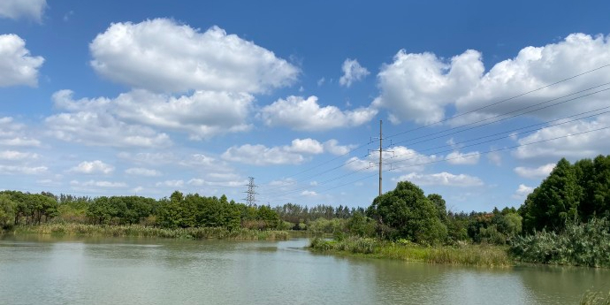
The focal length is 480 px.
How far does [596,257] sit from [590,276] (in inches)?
239

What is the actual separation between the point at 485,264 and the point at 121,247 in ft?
98.1

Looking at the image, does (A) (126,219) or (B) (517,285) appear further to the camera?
(A) (126,219)

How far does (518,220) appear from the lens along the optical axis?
55.4m

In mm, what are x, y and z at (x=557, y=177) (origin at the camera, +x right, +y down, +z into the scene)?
(18226, 1788, 34438)

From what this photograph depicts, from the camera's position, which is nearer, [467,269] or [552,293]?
[552,293]

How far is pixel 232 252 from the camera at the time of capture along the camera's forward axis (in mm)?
39469

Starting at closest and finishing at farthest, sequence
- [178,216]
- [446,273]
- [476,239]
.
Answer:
[446,273] < [476,239] < [178,216]

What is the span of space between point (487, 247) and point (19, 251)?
32688 millimetres

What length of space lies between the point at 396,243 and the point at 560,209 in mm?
11761

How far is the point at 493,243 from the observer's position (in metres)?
49.3

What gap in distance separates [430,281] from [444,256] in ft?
32.8

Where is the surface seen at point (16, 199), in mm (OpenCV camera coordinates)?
(-41763, 6779, 69000)

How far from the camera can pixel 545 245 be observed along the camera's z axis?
30844 mm

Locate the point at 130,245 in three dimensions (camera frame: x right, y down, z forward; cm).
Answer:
(-1656, 880, 4522)

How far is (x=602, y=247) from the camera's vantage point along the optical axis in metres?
29.0

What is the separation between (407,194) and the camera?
3641cm

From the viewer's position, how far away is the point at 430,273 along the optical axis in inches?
956

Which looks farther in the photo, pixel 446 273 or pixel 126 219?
pixel 126 219

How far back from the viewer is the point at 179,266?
25469 millimetres

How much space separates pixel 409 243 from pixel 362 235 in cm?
620

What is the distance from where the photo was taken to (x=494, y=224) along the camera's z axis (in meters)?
52.5

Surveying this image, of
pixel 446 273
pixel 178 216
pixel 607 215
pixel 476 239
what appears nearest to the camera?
pixel 446 273
